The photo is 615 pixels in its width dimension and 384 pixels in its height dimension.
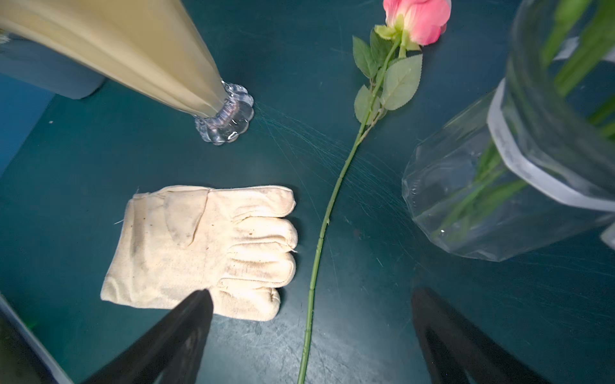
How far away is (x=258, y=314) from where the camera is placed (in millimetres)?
236

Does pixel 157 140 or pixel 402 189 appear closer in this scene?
pixel 402 189

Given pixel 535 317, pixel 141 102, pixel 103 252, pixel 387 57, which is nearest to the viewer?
pixel 535 317

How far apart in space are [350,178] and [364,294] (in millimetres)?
117

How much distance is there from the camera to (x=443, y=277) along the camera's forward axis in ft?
0.702

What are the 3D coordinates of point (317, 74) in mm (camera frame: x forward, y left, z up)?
(304, -15, 157)

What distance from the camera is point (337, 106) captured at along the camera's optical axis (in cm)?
28.5

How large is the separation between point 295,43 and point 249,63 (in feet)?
0.256

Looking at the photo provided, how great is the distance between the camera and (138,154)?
34.5 centimetres

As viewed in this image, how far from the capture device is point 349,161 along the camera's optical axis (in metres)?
0.259

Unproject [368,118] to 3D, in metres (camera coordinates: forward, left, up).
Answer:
(0.266, -0.076, 0.086)

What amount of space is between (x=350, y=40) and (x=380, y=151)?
0.168m

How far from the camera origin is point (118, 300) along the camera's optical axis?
0.902ft

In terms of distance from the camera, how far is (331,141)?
0.902ft

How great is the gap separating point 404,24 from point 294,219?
25.3cm

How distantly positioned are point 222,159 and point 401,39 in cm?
27.5

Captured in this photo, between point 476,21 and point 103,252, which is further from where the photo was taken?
point 103,252

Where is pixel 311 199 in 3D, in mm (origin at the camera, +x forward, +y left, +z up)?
(263, -5, -7)

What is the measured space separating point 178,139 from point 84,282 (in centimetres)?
22.7

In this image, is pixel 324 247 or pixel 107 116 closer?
pixel 324 247

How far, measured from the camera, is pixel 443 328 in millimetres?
76

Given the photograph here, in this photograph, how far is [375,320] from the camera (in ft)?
0.719

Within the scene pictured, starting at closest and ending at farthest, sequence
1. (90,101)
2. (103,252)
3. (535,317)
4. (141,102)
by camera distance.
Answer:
(535,317) → (103,252) → (141,102) → (90,101)
